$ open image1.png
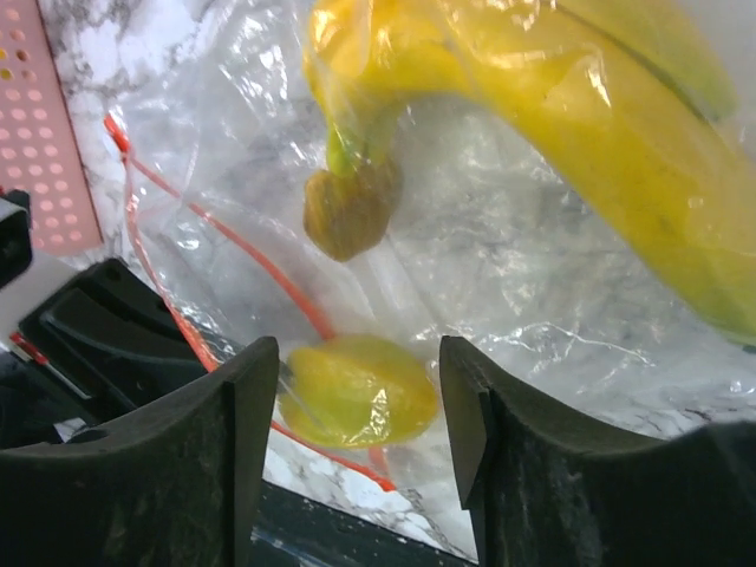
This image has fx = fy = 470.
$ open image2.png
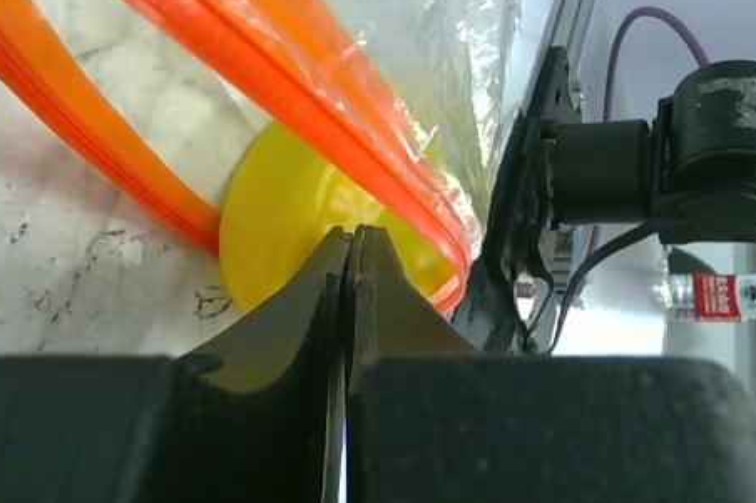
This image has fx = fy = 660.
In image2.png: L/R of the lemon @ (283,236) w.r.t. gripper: Left.
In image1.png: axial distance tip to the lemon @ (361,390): 2.2 cm.
